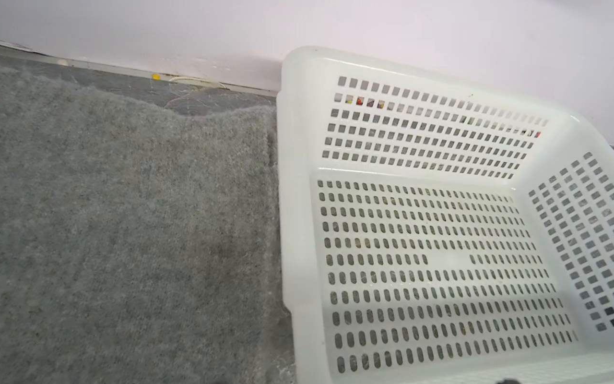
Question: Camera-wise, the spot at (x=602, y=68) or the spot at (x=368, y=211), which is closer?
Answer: Of the spot at (x=602, y=68) and the spot at (x=368, y=211), the camera is closer to the spot at (x=368, y=211).

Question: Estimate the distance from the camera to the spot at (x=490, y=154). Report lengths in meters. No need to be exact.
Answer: The z-distance from the camera to the spot at (x=490, y=154) is 0.35m.

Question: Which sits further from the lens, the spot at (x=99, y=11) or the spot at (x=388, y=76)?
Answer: Between the spot at (x=99, y=11) and the spot at (x=388, y=76), the one that lies farther from the camera is the spot at (x=99, y=11).

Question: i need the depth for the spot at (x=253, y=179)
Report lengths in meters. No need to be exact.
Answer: Along the camera's viewing axis, the spot at (x=253, y=179) is 0.23m out.

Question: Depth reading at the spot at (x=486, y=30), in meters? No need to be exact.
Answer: The distance from the camera to the spot at (x=486, y=30) comes out to 0.39m.

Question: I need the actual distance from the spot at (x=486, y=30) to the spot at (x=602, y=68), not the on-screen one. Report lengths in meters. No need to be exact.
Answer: The actual distance between the spot at (x=486, y=30) and the spot at (x=602, y=68) is close to 0.23m.

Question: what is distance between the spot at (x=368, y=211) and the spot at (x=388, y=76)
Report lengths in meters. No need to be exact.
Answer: Between the spot at (x=368, y=211) and the spot at (x=388, y=76), the distance is 0.12m.

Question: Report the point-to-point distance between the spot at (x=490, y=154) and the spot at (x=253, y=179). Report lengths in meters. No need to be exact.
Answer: The direct distance between the spot at (x=490, y=154) and the spot at (x=253, y=179) works out to 0.27m.

